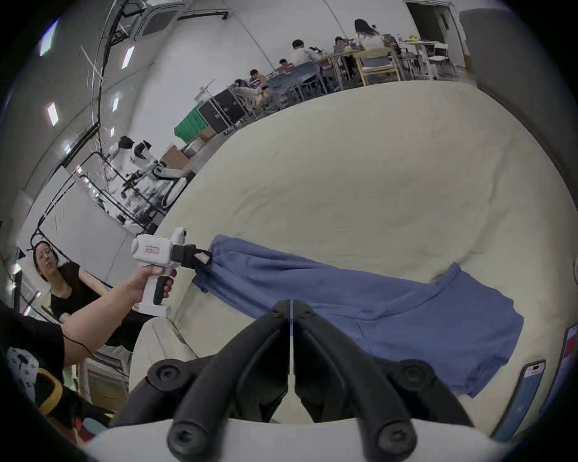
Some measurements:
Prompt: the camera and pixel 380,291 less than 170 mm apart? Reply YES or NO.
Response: NO

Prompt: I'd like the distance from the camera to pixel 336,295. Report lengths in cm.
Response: 24.7 cm

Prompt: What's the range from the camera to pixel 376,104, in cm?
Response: 57.4 cm

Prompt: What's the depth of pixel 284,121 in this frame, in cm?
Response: 93.8 cm

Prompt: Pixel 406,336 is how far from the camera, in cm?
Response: 16.6 cm

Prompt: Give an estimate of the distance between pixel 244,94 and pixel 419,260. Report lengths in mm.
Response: 4137 mm

